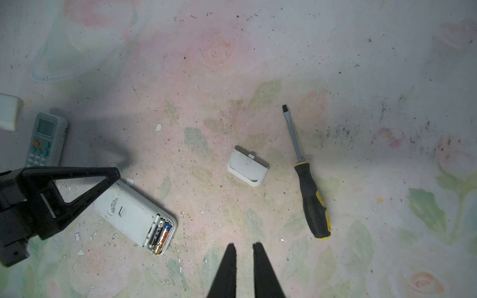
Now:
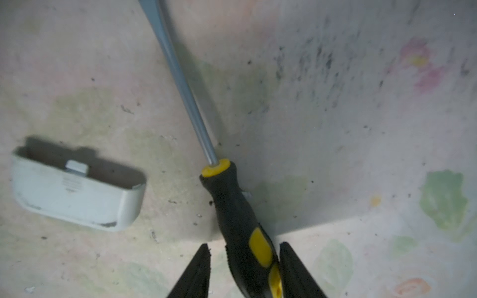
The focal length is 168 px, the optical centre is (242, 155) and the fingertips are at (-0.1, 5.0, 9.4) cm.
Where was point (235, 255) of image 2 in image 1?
[310, 199]
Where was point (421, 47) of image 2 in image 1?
[387, 131]
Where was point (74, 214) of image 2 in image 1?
[244, 173]
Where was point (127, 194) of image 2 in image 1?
[265, 169]
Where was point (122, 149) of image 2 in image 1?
[264, 154]
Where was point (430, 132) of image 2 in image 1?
[403, 166]
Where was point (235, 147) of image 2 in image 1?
[308, 159]
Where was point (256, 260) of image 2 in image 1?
[319, 202]
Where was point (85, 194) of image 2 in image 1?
[251, 166]
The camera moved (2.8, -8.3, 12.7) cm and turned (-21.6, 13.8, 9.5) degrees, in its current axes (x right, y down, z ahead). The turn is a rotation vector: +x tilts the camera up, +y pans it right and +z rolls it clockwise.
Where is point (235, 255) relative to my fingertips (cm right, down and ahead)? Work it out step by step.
Match in image 1: (310, 199)
Lens distortion: small
Corrected for the turn = (310, 199) rotated by (21.6, -13.8, -9.5) degrees = (266, 126)
Disparity in y = 126 - 255 = -129 px
Pixels from centre = 126 - 155 = -29 px
Depth = (focal length × move down - pixels from centre × move ahead) / disparity = (168 × (-8.3) - (-29) × 12.7) / (-129) = (-1394.4 - (-368.3)) / (-129) = -1026.1 / (-129) = 8.0 cm
Right of the camera ≈ -0.3 cm
Down from the camera ≈ 4.5 cm
Offset = (right, down, depth) - fingertips = (-0.3, 4.5, 8.0) - (-0.1, 5.0, 9.4) = (-0.2, -0.5, -1.4) cm
Would closing now pinch that exact spot? maybe
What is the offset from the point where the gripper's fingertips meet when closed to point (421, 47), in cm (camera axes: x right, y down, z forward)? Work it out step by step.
Match in image 1: (387, 131)
Lens distortion: small
Corrected for the turn = (387, 131) rotated by (21.6, -13.8, -9.5) degrees = (332, 48)
Disparity in x = 332 - 421 = -89 px
Pixels from centre = 332 - 242 = 90 px
Depth = (focal length × move right - pixels from centre × move ahead) / disparity = (168 × 2.8 - 90 × 12.7) / (-89) = (470.4 - 1143) / (-89) = -672.6 / (-89) = 7.6 cm
Right of the camera ≈ 8.1 cm
Down from the camera ≈ -4.6 cm
Offset = (right, down, depth) - fingertips = (8.1, -4.6, 7.6) - (-0.1, 5.0, 9.4) = (8.2, -9.6, -1.8) cm
Would closing now pinch that exact spot? no
